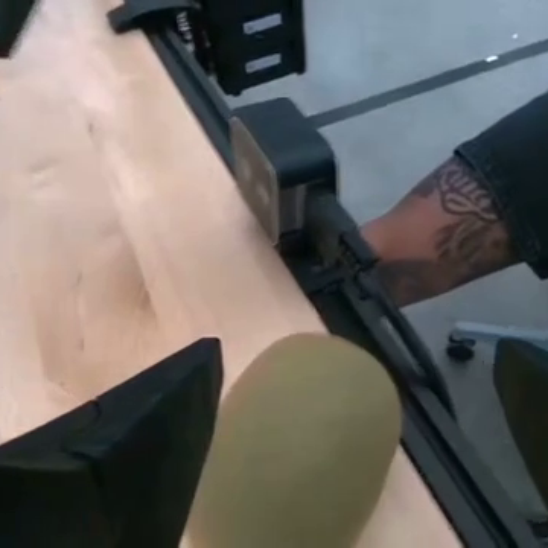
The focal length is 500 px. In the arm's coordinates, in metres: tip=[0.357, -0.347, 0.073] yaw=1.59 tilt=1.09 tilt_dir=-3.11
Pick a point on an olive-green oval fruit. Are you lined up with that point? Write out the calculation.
Olive-green oval fruit: pixel (308, 428)
Going straight down, the gripper lands at: (359, 422)
Offset right in the image ≈ -0.013 m
Offset up in the image ≈ -0.002 m
Image right, in the arm's axes = (cos(yaw), sin(yaw)) = (cos(1.59), sin(1.59)) = (-0.019, 1.000)
Image up, in the arm's axes = (-sin(yaw), cos(yaw)) = (-1.000, -0.019)
Move = offset right · image right + offset up · image up = -0.013 · (-0.019, 1.000) + (-0.002) · (-1.000, -0.019) = (0.002, -0.013) m
Target = tip + move = (0.357, -0.347) + (0.002, -0.013) = (0.359, -0.360) m
Distance to move = √(0.002² + (-0.013)²) = 0.013 m
Lined up (within 0.02 m)? 0.013 < 0.02, so yes
